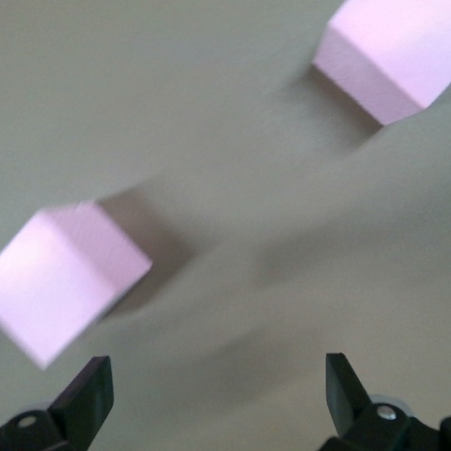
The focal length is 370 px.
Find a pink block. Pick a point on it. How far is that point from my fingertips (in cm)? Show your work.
Where the fingertips would meet: pixel (220, 359), depth ≈ 16.4 cm
Pink block: pixel (69, 263), depth ≈ 19.0 cm
Ahead = object depth - fingertip depth = 19.0 - 16.4 = 2.6 cm
Right of the fingertips ≈ -8.1 cm
Down from the fingertips ≈ -4.1 cm
Total distance = sqrt(ahead^2 + right^2 + down^2) = sqrt(2.6^2 + (-8.1)^2 + (-4.1)^2) = 9.4 cm
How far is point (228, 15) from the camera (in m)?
0.215
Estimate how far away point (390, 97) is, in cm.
17.3
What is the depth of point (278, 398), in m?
0.253
